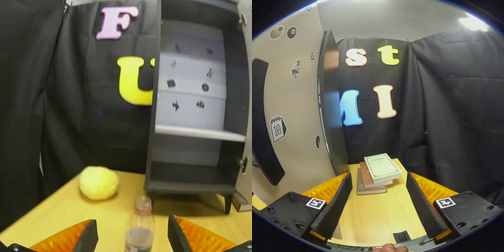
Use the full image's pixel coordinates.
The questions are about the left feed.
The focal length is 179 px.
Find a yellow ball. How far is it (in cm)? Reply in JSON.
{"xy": [98, 183], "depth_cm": 64.1}
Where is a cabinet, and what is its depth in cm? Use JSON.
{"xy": [192, 98], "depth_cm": 79.2}
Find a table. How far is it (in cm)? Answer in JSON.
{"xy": [55, 216], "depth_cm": 50.3}
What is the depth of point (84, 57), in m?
1.06
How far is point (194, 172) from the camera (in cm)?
69.2
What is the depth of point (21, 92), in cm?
100.4
